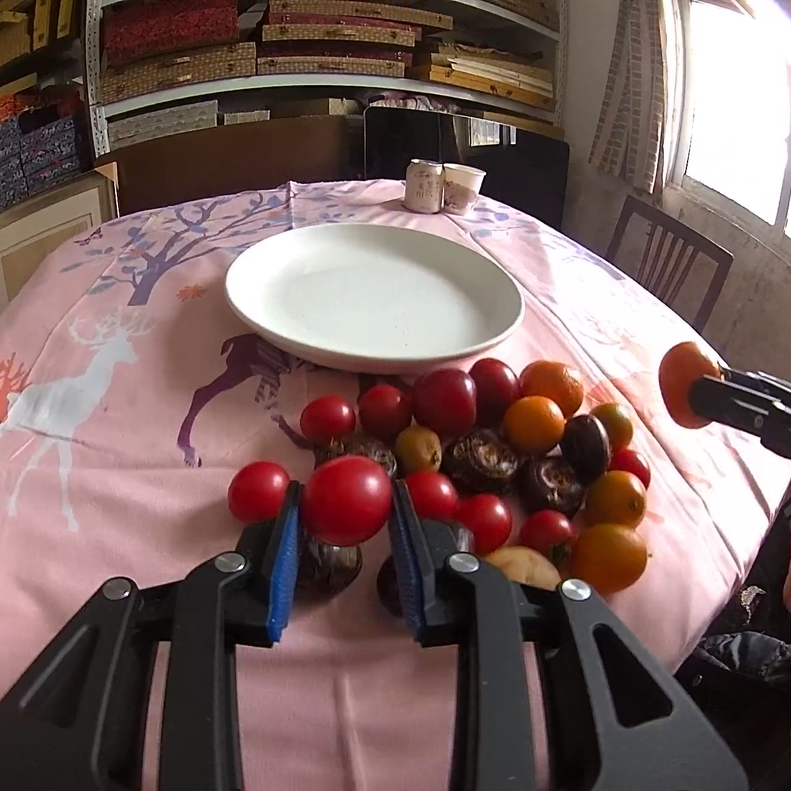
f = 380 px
What's the grasp width for the red cherry tomato located at <345, 506> (cm)? Format: JSON
=> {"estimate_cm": 2.7}
Say which is nearer to the lens: the smaller orange fruit located at <534, 421> or the white plate. Format: JSON
=> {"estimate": "smaller orange fruit"}
